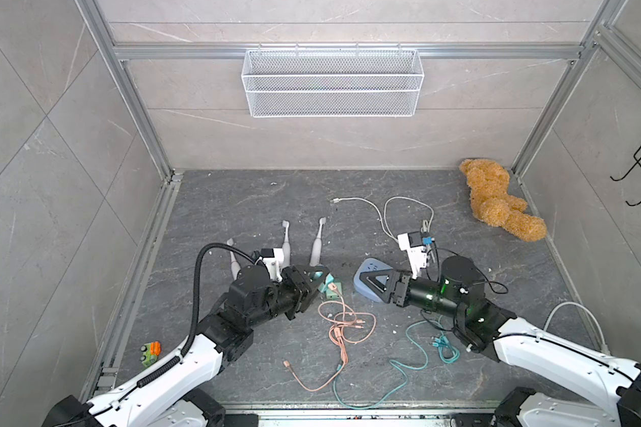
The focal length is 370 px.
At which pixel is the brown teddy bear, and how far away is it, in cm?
(488, 182), 108.5 cm
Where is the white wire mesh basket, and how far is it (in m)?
(272, 73), 0.939 m
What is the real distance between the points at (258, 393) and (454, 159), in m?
0.912
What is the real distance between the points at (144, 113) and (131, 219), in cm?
31.0
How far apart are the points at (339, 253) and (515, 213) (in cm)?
49.9
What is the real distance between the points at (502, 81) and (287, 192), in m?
0.701
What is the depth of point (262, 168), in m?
1.249
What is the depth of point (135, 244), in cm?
109.7
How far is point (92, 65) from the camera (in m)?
0.887
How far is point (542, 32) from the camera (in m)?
0.921
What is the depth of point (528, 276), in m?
0.991
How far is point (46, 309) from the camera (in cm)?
74.8
